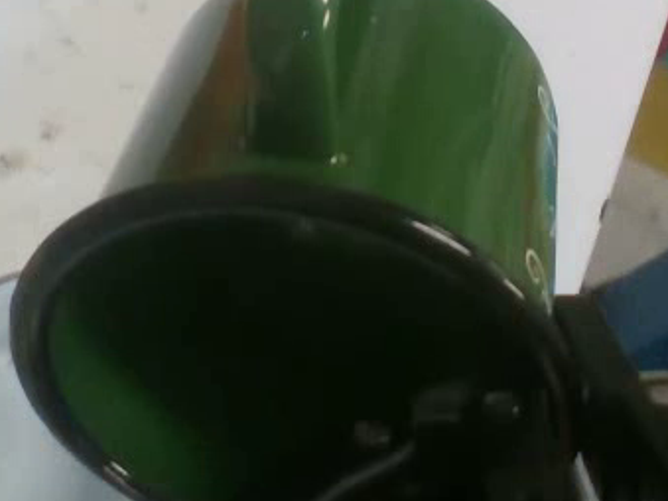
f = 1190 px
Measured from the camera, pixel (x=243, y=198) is 15 cm away.
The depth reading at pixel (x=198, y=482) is 20 cm.
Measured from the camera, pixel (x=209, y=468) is 21 cm away.
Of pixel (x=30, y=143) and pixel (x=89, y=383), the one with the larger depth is pixel (x=30, y=143).
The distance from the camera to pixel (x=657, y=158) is 125 cm.
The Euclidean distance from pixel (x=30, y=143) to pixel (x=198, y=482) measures 29 cm.
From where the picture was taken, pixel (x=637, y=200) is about 126 cm away.
